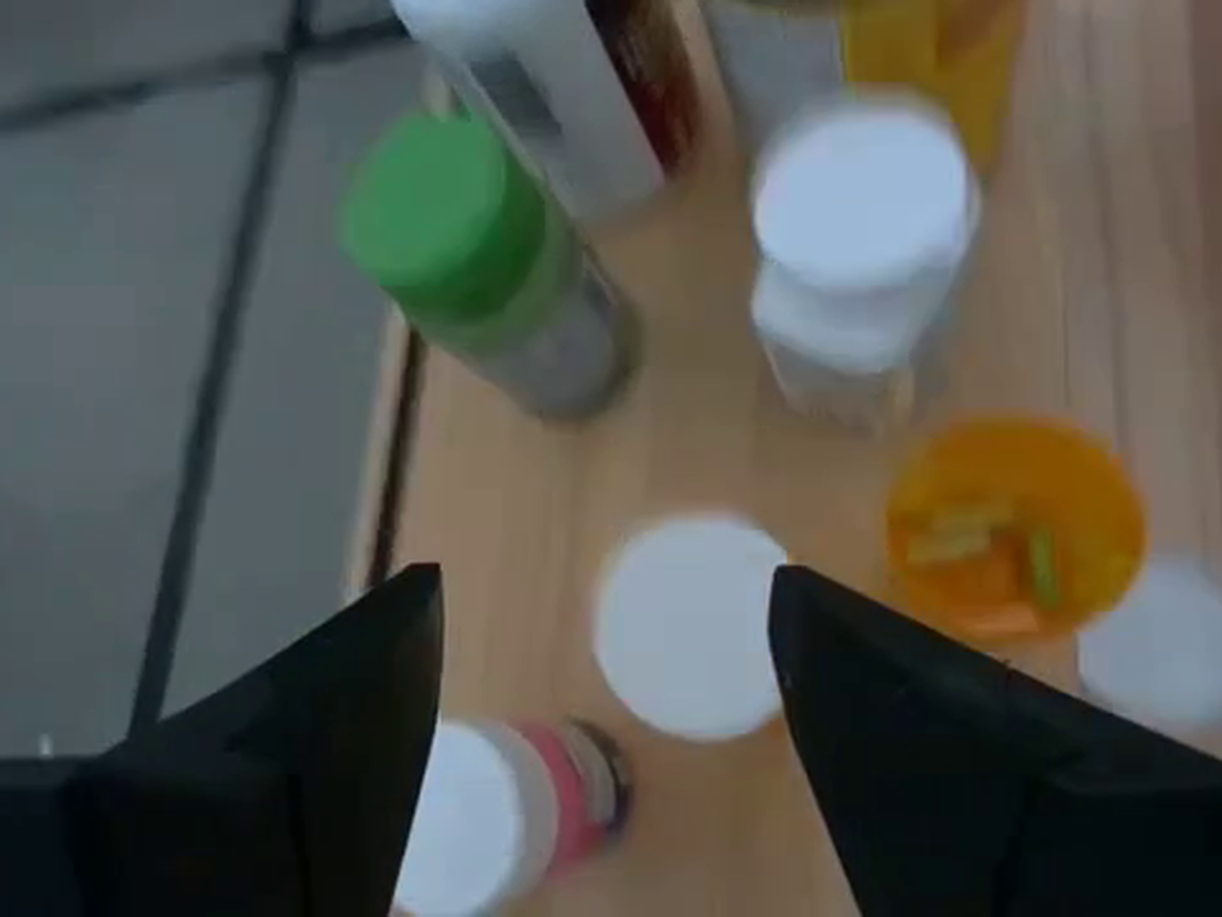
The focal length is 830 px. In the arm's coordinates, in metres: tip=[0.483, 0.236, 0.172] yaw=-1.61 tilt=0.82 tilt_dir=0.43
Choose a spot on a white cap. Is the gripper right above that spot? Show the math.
White cap: at (681, 627)
Spot straight below the gripper: (738, 664)
Gap right in the picture ≈ -0.011 m
Gap up in the picture ≈ 0.009 m
Picture right, in the arm's axes = (cos(yaw), sin(yaw)) = (cos(-1.61), sin(-1.61)) = (-0.039, -0.999)
Picture up, in the arm's axes = (-sin(yaw), cos(yaw)) = (0.999, -0.039)
Move = gap right × picture right + gap up × picture up = -0.011 × (-0.039, -0.999) + 0.009 × (0.999, -0.039) = (0.009, 0.011) m
New position = tip + move = (0.483, 0.236) + (0.009, 0.011) = (0.492, 0.247) m
Length of the move = √(0.009² + 0.011²) = 0.014 m
Lined up (within 0.02 m)? 0.014 < 0.02, so yes
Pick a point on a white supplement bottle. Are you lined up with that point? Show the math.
White supplement bottle: at (866, 202)
Spot straight below the gripper: (738, 664)
Gap right in the picture ≈ 0.037 m
Gap up in the picture ≈ 0.082 m
Picture right, in the arm's axes = (cos(yaw), sin(yaw)) = (cos(-1.61), sin(-1.61)) = (-0.039, -0.999)
Picture up, in the arm's axes = (-sin(yaw), cos(yaw)) = (0.999, -0.039)
Move = gap right × picture right + gap up × picture up = 0.037 × (-0.039, -0.999) + 0.082 × (0.999, -0.039) = (0.080, -0.040) m
New position = tip + move = (0.483, 0.236) + (0.080, -0.040) = (0.563, 0.196) m
Length of the move = √(0.080² + (-0.040)²) = 0.089 m
Lined up (within 0.02 m)? 0.089 ≥ 0.02, so no
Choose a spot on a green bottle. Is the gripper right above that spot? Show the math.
Green bottle: at (459, 238)
Spot straight below the gripper: (738, 664)
Gap right in the picture ≈ -0.043 m
Gap up in the picture ≈ 0.088 m
Picture right, in the arm's axes = (cos(yaw), sin(yaw)) = (cos(-1.61), sin(-1.61)) = (-0.039, -0.999)
Picture up, in the arm's axes = (-sin(yaw), cos(yaw)) = (0.999, -0.039)
Move = gap right × picture right + gap up × picture up = -0.043 × (-0.039, -0.999) + 0.088 × (0.999, -0.039) = (0.090, 0.040) m
New position = tip + move = (0.483, 0.236) + (0.090, 0.040) = (0.573, 0.276) m
Length of the move = √(0.090² + 0.040²) = 0.098 m
Lined up (within 0.02 m)? 0.098 ≥ 0.02, so no
